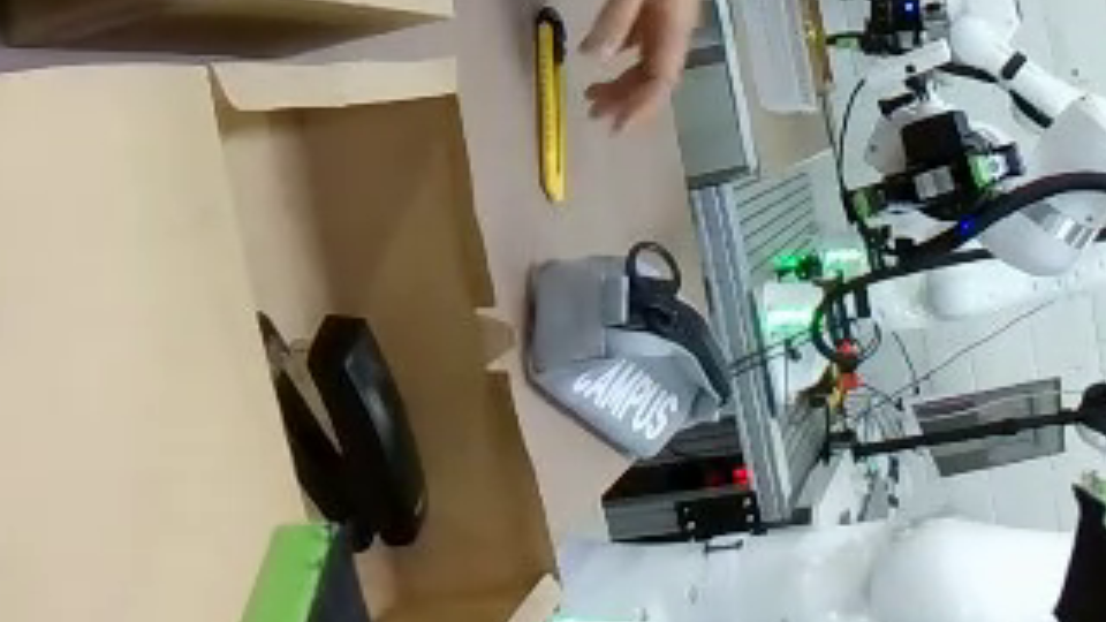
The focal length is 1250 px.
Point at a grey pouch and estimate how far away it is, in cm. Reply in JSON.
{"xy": [623, 350], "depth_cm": 78.0}
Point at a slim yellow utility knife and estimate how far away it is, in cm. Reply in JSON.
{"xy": [544, 22], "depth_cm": 87.7}
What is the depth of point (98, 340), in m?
0.287
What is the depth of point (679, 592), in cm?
102.8
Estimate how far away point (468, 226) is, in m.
0.538
